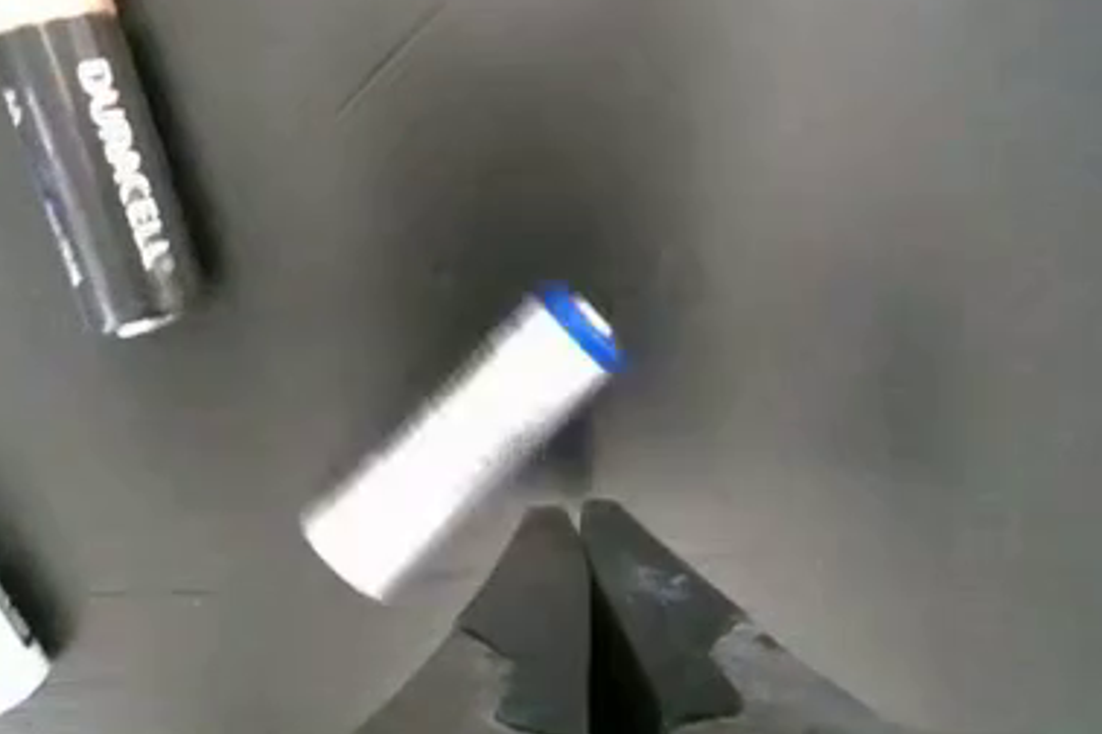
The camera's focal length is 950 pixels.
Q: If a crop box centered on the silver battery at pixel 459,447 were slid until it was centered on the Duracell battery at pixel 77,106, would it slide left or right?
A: Left
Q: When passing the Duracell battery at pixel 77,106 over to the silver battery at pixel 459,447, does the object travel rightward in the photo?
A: Yes
